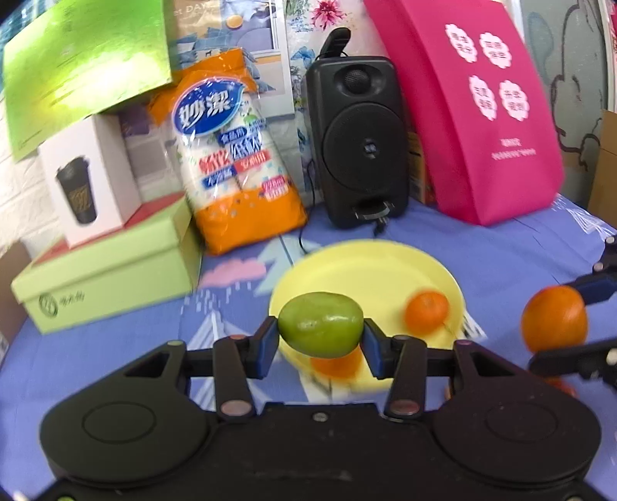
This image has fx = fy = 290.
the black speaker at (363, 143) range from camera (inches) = 13.2
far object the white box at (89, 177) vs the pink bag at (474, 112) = pink bag
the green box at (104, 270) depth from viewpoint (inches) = 10.3
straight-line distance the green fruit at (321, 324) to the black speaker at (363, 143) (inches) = 10.6
